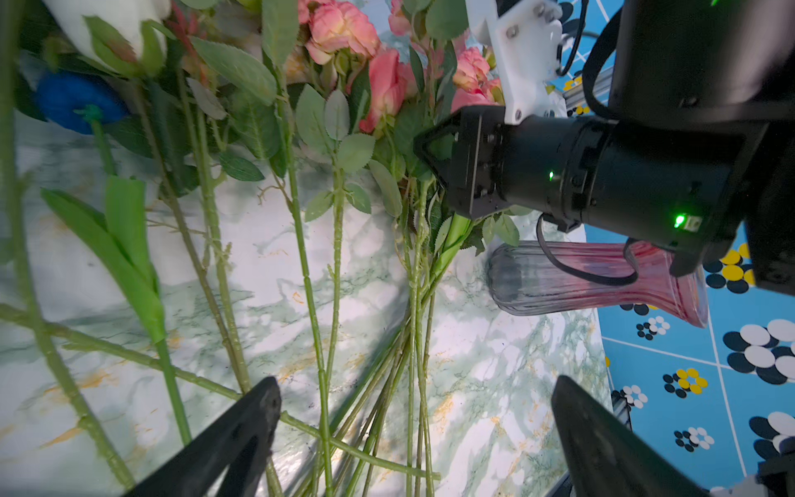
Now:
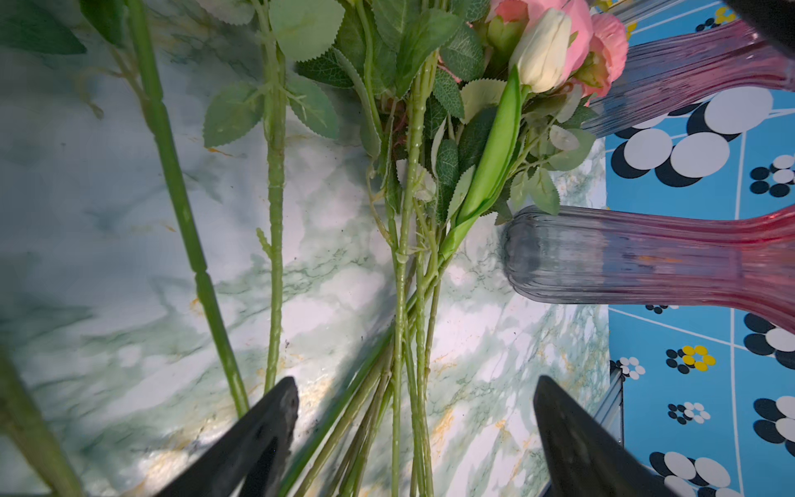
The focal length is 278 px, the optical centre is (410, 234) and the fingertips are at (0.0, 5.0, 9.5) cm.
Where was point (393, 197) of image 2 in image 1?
[407, 238]
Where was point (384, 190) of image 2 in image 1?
[403, 235]
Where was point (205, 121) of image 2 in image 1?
[306, 209]
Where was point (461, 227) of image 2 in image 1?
[446, 254]
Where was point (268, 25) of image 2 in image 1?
[337, 161]
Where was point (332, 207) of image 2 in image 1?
[366, 243]
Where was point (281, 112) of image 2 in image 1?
[342, 201]
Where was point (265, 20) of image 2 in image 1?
[336, 159]
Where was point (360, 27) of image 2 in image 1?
[388, 144]
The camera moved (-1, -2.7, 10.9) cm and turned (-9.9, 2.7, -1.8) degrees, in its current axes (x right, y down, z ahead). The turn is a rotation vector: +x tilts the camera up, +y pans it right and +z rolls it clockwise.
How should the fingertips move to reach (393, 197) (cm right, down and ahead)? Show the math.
Same point in image 1: (407, 238)
Lens distortion: small, but non-square pixels can throw off triangulation
Depth ≈ 16.7 cm
Right of the camera = (x - centre x) * depth / focal length = (393 - 410) * 16.7 / 278 = -1.0 cm
Down from the camera = (y - centre y) * depth / focal length = (197 - 234) * 16.7 / 278 = -2.2 cm
From the fingertips = (right, down, depth) - fingertips = (-1.0, -2.2, 16.7) - (0.0, 5.0, 9.5) = (-1.0, -7.2, 7.2) cm
Would closing now pinch that exact spot? no
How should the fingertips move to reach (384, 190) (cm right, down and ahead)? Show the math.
Same point in image 1: (403, 235)
Lens distortion: small
With the camera's turn undone = (403, 235) rotated by (9.9, -2.7, 1.8) degrees = (390, 186)
Parallax in x = 390 - 384 = 6 px, too small to triangulate
Depth ≈ 16.2 cm
Right of the camera ≈ -1.5 cm
Down from the camera ≈ -2.4 cm
From the fingertips = (right, down, depth) - fingertips = (-1.5, -2.4, 16.2) - (0.0, 5.0, 9.5) = (-1.5, -7.4, 6.7) cm
Would closing now pinch that exact spot? no
